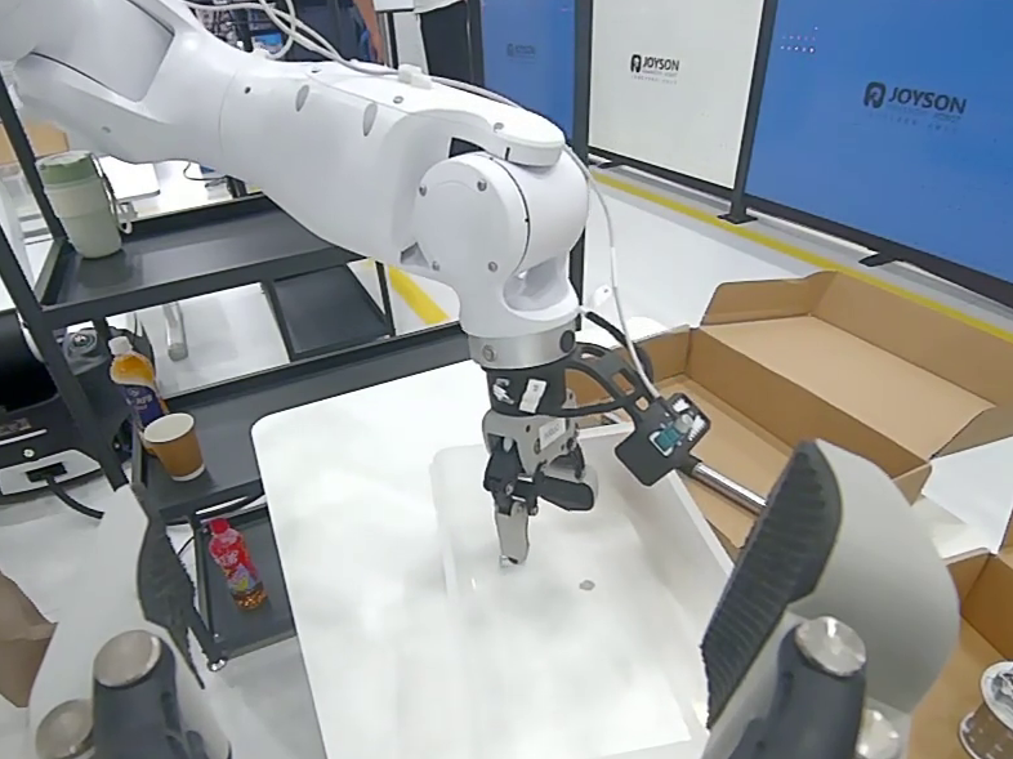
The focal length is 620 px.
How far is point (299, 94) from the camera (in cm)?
36.0
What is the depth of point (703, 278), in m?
2.48
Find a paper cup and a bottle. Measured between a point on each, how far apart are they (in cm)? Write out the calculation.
Paper cup: pixel (179, 447), depth ≈ 108.3 cm
Bottle: pixel (233, 562), depth ≈ 118.0 cm
Difference across the image ≈ 23.1 cm
Depth difference = 118.0 - 108.3 = 9.7 cm
Straight-line distance = √(difference across the image² + depth difference²) = √(23.1² + 9.7²) = 25.1 cm
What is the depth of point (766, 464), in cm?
60.5
